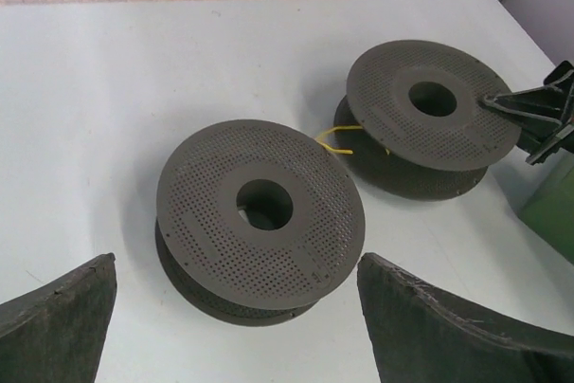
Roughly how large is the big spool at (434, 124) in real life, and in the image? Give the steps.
Real size ≈ 18.2 cm
Endpoints: (347, 94), (509, 150)
Apparent size = sqrt((509 - 347)^2 + (150 - 94)^2) = 171 px
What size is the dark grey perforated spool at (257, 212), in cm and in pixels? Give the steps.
Real size ≈ 19.8 cm
Endpoints: (210, 126), (309, 306)
Apparent size = sqrt((309 - 210)^2 + (306 - 126)^2) = 205 px
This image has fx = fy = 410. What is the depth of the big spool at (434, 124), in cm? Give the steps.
Distance = focal length * real size / apparent size = 410 * 18.2 / 171 = 43.6 cm
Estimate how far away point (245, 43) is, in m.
0.582
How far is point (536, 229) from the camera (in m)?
0.514
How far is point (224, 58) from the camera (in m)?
0.557
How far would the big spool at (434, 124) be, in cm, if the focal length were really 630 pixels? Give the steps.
Distance = focal length * real size / apparent size = 630 * 18.2 / 171 = 67.1 cm
